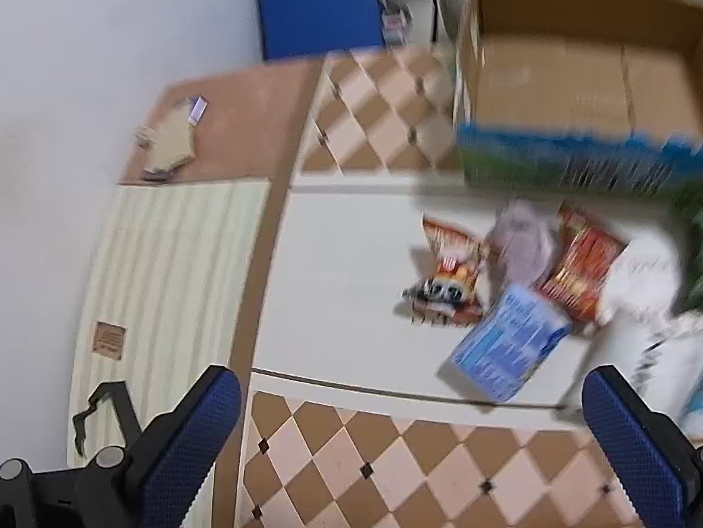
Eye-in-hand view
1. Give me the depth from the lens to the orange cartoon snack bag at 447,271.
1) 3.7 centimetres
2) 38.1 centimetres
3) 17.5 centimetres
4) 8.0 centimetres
2)
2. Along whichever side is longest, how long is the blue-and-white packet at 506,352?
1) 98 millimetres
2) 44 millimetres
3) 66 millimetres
1)
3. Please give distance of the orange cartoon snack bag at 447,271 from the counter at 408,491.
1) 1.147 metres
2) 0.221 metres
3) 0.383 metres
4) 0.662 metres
2)
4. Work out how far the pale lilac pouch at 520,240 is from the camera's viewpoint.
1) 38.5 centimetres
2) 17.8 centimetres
1)
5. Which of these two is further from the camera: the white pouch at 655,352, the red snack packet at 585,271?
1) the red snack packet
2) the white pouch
1)
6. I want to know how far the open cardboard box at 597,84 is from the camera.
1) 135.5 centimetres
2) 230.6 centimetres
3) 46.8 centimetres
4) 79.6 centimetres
3)
